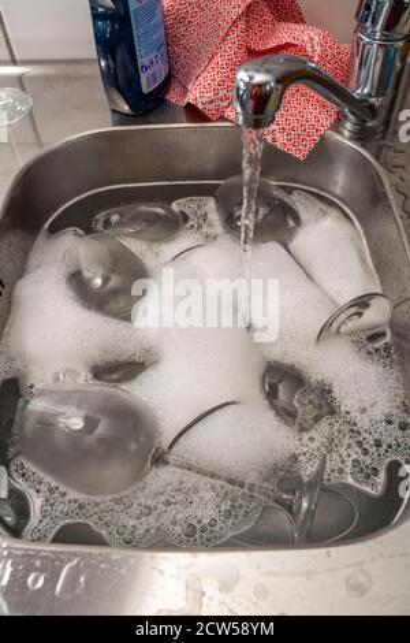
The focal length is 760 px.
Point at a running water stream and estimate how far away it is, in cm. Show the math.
Pixel: (250, 192)
Endpoints: (245, 277), (253, 130)
Size in the image = √((253 − 245)² + (277 − 130)²) = 147 px
Actual size ≈ 10.6 cm
Depth = focal length × actual size / size in the image = 760 × 10.6 / 147 = 54.8 cm
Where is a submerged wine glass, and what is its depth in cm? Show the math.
Pixel: (133, 448)
Endpoints: (21, 417), (343, 527)
Size in the image = √((343 − 21)² + (527 − 417)²) = 340 px
Actual size ≈ 22.8 cm
Depth = focal length × actual size / size in the image = 760 × 22.8 / 340 = 51.0 cm
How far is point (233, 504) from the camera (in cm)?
51.5
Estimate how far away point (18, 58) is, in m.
0.73
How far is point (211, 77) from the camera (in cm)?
64.5
